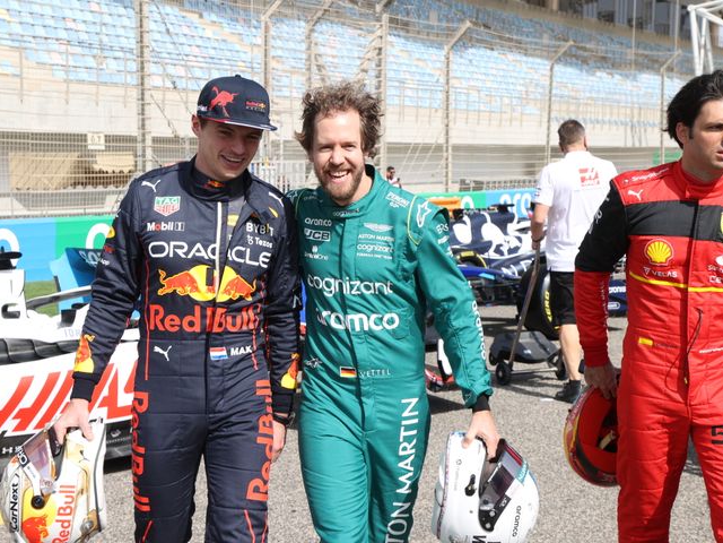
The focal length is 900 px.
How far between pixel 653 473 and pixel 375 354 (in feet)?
3.18

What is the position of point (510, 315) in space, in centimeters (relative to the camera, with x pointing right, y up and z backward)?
(171, -50, -1039)

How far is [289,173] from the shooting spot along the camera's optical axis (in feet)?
38.6

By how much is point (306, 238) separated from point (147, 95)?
24.3 feet

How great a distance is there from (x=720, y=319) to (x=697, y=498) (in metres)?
2.16

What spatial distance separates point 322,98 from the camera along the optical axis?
9.16ft

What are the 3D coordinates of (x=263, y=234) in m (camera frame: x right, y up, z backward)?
(-0.31, 0.12, -2.82)

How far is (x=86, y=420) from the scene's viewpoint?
2695 mm

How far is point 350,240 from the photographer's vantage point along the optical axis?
280 cm

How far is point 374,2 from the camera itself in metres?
14.2

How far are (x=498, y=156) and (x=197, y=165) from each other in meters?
16.0

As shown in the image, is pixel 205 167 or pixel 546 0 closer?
pixel 205 167

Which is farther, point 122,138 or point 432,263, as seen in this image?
point 122,138

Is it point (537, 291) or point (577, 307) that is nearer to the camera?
point (577, 307)

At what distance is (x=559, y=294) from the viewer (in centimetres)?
640

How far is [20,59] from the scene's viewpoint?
12.3 meters

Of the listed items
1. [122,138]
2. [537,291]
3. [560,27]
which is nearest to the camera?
[537,291]

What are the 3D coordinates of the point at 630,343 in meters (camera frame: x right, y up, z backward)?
(0.89, -0.24, -2.98)

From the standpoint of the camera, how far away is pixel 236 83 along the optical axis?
275cm

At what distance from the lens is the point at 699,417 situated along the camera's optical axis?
281 centimetres

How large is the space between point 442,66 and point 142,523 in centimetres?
1281

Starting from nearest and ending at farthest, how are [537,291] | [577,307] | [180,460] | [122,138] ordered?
[180,460] → [577,307] → [537,291] → [122,138]

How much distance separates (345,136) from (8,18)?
395 inches
